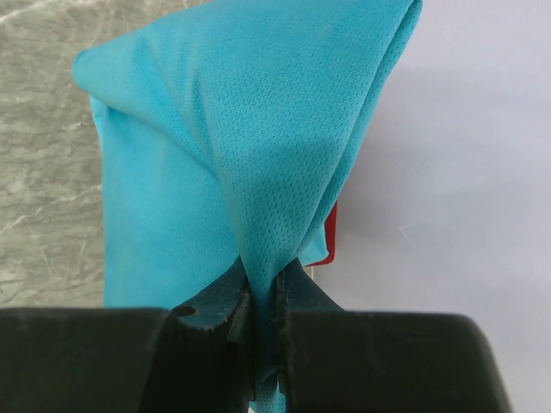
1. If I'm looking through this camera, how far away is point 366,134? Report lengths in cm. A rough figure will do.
about 44 cm
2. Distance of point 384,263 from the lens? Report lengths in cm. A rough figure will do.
about 42 cm
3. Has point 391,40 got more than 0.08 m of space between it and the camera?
yes
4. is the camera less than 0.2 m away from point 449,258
no
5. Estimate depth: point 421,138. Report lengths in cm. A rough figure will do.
about 37 cm
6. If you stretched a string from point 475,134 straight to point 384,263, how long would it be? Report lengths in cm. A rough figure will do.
about 18 cm
